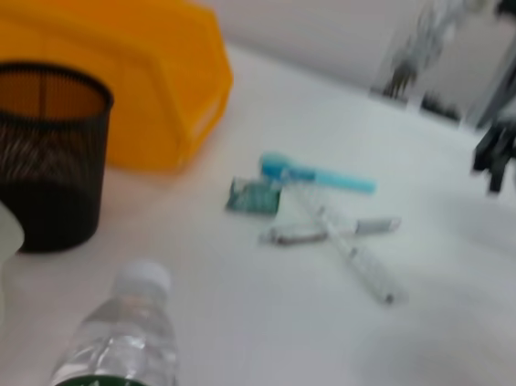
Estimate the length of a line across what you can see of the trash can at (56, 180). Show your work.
Physical size ~ 12.2 cm
Endpoints: (56, 66), (56, 250)
Apparent size = 250 - 66 = 184 px
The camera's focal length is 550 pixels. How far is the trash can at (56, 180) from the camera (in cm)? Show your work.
Distance = focal length * physical size / apparent size = 550 * 12.2 / 184 = 36.5 cm
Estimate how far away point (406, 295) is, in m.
0.447
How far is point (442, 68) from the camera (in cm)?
226.5
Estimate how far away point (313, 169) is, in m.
0.556
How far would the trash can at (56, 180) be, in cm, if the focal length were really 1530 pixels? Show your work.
Distance = focal length * physical size / apparent size = 1530 * 12.2 / 184 = 101.4 cm
